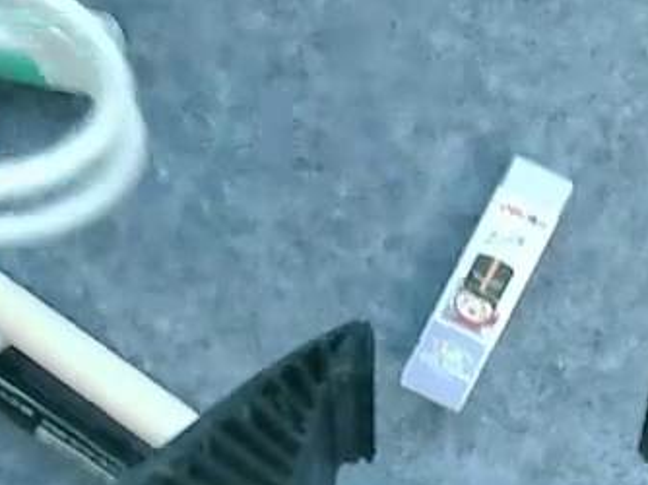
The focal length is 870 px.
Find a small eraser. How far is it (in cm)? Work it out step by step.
Location: (505, 247)
Edge pixels: (427, 398), (545, 169)
Span in pixels = sqrt((545 - 427)**2 + (398 - 169)**2) = 258 px
Actual span ~ 5.9 cm
Depth = focal length * actual span / span in pixels = 870 * 5.9 / 258 = 19.9 cm
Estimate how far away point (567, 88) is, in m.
0.214
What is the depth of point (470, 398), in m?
0.213
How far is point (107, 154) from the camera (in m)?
0.218
